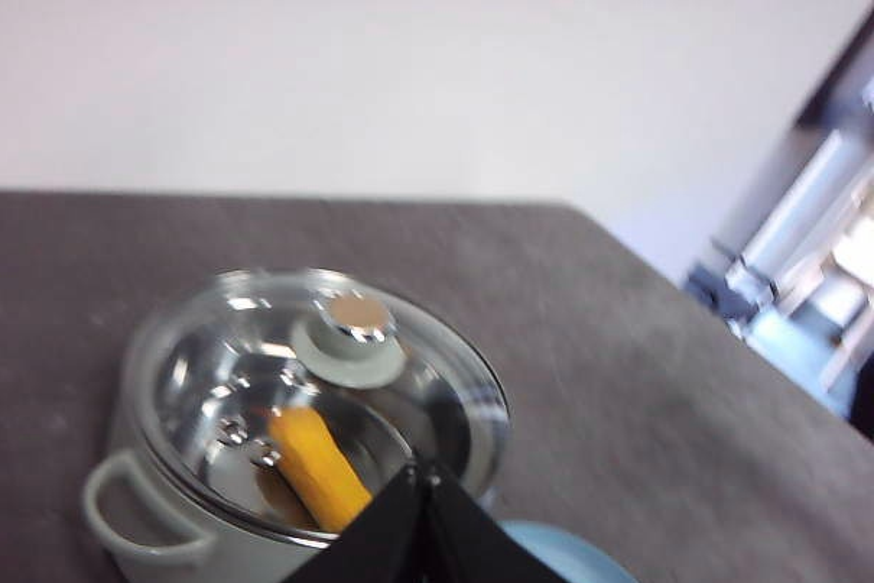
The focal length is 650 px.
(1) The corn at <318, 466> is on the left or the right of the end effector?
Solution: Left
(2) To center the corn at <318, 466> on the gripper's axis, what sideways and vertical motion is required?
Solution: Left by 69 mm, down by 153 mm
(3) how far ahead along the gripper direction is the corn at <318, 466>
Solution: About 263 mm
